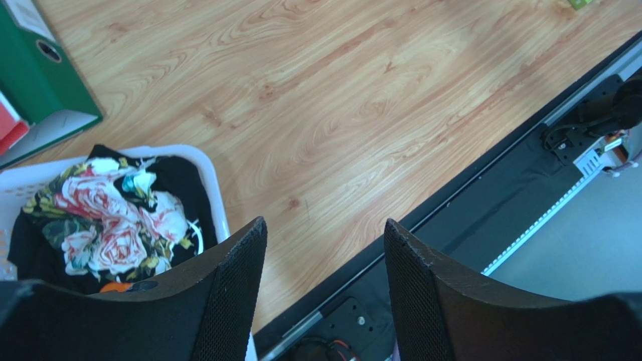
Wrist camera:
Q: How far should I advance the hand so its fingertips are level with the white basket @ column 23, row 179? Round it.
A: Close to 13 cm.
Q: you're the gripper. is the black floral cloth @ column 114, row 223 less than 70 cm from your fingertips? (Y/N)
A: Y
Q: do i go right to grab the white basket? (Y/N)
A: N
